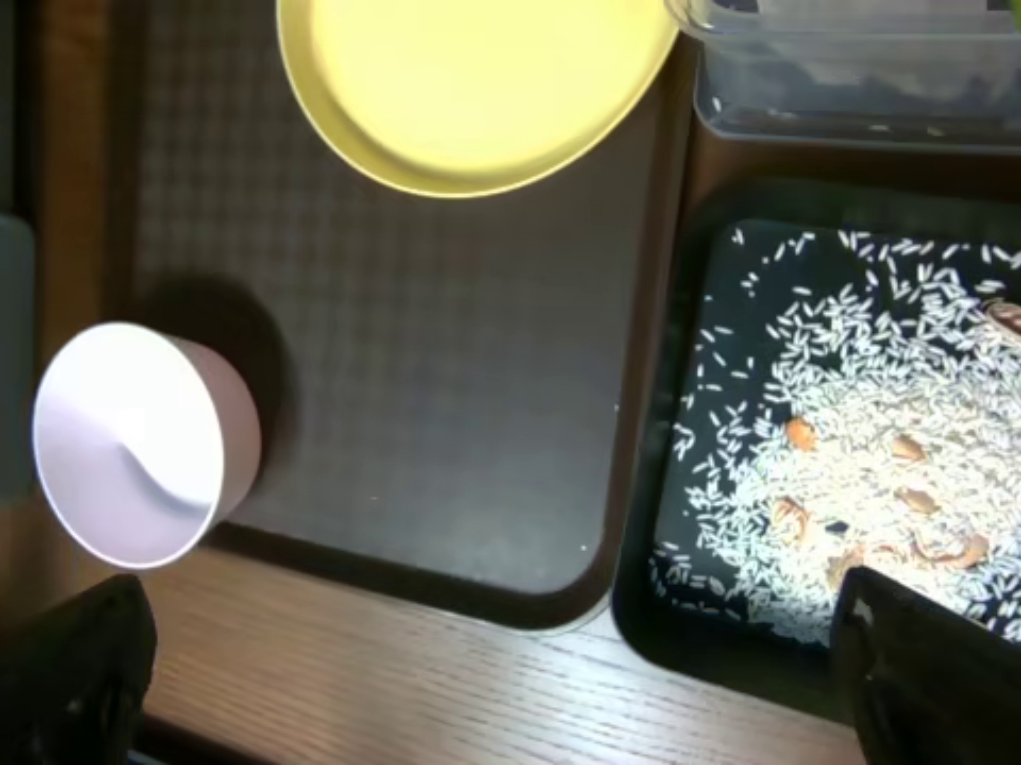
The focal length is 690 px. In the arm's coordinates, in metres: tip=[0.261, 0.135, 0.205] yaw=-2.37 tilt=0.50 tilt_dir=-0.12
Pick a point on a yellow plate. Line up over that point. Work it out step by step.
Yellow plate: pixel (458, 92)
Going straight down, the gripper lands at: (639, 442)
Offset right in the image ≈ -0.083 m
Offset up in the image ≈ 0.153 m
Image right, in the arm's axes = (cos(yaw), sin(yaw)) = (cos(-2.37), sin(-2.37)) = (-0.717, -0.697)
Image up, in the arm's axes = (-sin(yaw), cos(yaw)) = (0.697, -0.717)
Move = offset right * image right + offset up * image up = -0.083 * (-0.717, -0.697) + 0.153 * (0.697, -0.717) = (0.166, -0.052) m
Target = tip + move = (0.261, 0.135) + (0.166, -0.052) = (0.427, 0.083) m
Length of the move = sqrt(0.166^2 + (-0.052)^2) = 0.174 m
Lined up already (within 0.02 m)? 0.174 >= 0.02, so no
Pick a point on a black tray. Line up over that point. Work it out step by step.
Black tray: pixel (426, 321)
Going straight down, the gripper lands at: (639, 442)
Offset right in the image ≈ -0.100 m
Offset up in the image ≈ 0.051 m
Image right, in the arm's axes = (cos(yaw), sin(yaw)) = (cos(-2.37), sin(-2.37)) = (-0.717, -0.697)
Image up, in the arm's axes = (-sin(yaw), cos(yaw)) = (0.697, -0.717)
Move = offset right * image right + offset up * image up = -0.100 * (-0.717, -0.697) + 0.051 * (0.697, -0.717) = (0.107, 0.033) m
Target = tip + move = (0.261, 0.135) + (0.107, 0.033) = (0.368, 0.168) m
Length of the move = sqrt(0.107^2 + 0.033^2) = 0.112 m
Lined up already (within 0.02 m)? 0.112 >= 0.02, so no
